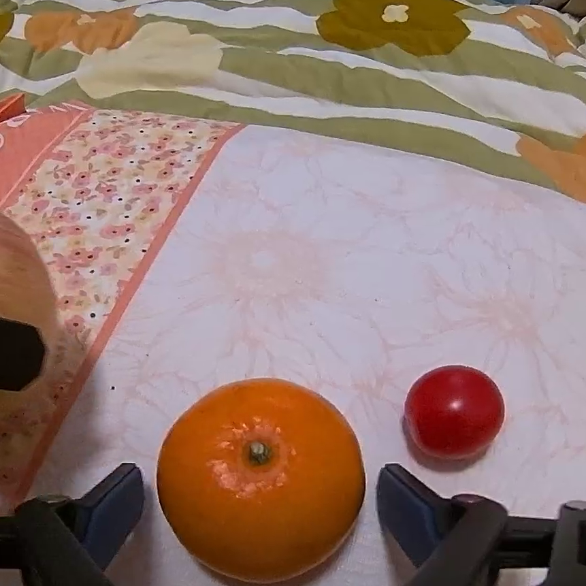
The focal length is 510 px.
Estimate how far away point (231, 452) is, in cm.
12.0
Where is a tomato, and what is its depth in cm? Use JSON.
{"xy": [454, 411], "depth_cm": 15.3}
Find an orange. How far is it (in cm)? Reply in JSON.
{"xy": [262, 482], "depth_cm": 11.8}
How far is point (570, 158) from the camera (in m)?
0.531
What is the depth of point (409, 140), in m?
0.549
